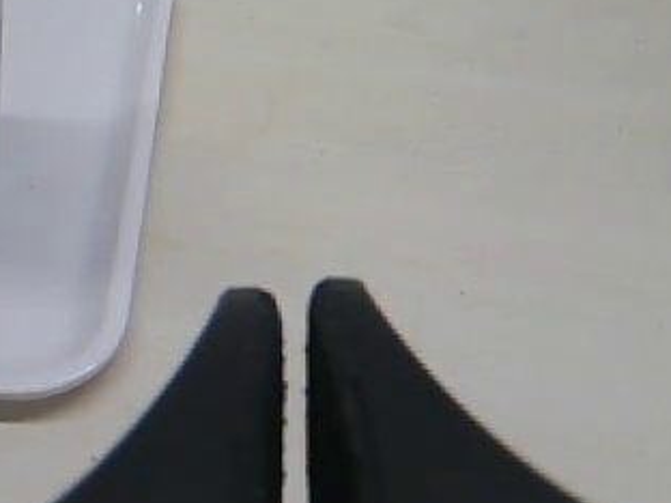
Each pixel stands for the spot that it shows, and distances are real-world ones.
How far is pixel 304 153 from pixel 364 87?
2.27 inches

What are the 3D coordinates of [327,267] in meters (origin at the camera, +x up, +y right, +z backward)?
(-0.005, -0.003, -0.367)

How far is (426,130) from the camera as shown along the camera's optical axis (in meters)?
0.43

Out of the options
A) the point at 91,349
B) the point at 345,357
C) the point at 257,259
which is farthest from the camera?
the point at 257,259

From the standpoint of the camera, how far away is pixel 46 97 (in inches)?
15.76

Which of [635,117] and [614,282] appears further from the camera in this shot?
[635,117]

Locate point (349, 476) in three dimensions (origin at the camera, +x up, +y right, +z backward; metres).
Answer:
(-0.017, 0.001, -0.083)

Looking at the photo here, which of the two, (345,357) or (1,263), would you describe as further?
(1,263)

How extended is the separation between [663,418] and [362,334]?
26.9 cm

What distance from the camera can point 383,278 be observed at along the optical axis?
1.208 feet

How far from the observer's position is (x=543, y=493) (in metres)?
0.08

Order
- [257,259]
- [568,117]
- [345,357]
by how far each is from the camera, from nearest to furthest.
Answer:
[345,357]
[257,259]
[568,117]

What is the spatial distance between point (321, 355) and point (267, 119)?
0.33 metres

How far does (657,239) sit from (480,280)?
0.08 metres

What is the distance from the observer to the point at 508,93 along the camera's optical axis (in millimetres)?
465

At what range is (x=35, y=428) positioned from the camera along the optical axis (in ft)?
0.98

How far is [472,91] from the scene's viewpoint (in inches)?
18.16

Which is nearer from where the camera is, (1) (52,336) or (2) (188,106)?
(1) (52,336)

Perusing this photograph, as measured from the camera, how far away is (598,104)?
1.551 ft

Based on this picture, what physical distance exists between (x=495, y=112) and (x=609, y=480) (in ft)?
0.58

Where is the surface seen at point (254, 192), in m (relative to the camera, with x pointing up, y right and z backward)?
(0.021, -0.029, -0.386)

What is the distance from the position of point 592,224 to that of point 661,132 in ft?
0.26

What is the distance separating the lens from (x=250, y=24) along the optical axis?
18.38 inches
